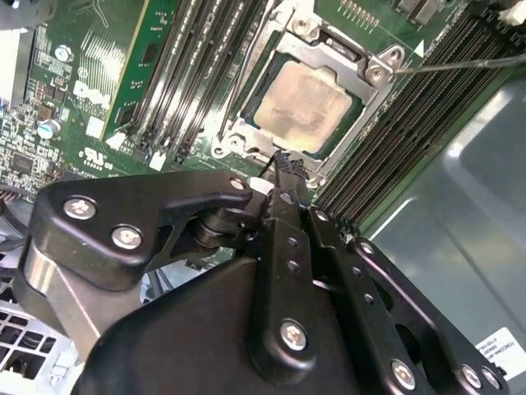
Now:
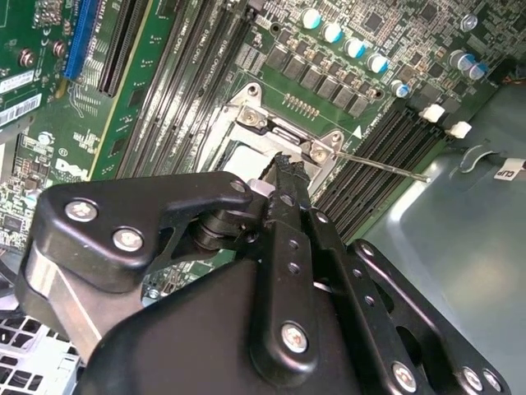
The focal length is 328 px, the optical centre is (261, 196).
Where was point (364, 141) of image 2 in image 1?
[426, 60]
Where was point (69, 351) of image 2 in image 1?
hidden
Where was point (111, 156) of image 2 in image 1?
[142, 66]
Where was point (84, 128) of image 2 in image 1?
[108, 41]
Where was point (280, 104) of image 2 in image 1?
[335, 12]
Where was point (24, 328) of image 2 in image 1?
hidden
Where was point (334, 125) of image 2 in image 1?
[394, 39]
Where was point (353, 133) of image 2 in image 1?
[415, 50]
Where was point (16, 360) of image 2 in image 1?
[25, 321]
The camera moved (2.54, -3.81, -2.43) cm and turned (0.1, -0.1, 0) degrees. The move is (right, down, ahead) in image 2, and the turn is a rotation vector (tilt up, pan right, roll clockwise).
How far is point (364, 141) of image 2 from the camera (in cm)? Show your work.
Match in image 1: (426, 60)
Lens distortion: small
Without the rotation = (426, 60) rotated by (-0.1, 0.1, 0) degrees = (427, 61)
Shift in y = 61 - 141 = -80 px
Pixels from centre = 61 - 196 = -135 px
Depth = (focal length * move down - pixels from centre * move ahead) / shift = (328 * (-3.81) - (-135) * (-2.43)) / (-80) = (-1249.68 - 328.05) / (-80) = -1577.73 / (-80) = 19.7 cm
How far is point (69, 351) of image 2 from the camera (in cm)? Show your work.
Match in image 1: hidden, so can't triangulate
Depth by eye ≈ 26.4 cm
